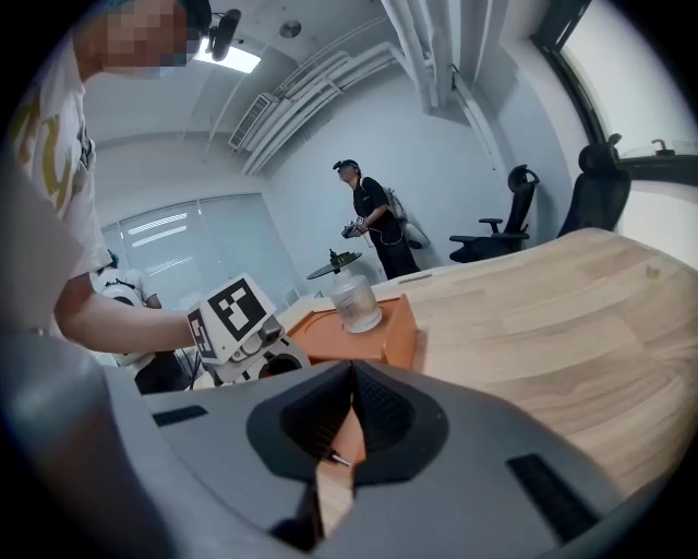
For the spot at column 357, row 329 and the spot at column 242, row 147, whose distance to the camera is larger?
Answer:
the spot at column 242, row 147
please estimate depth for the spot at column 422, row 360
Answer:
0.2 m
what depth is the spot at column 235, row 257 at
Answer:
2.0 m
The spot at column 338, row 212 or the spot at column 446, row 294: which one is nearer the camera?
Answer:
the spot at column 446, row 294
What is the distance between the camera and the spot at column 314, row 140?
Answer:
1.9 m
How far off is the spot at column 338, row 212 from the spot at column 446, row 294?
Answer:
2.1 m
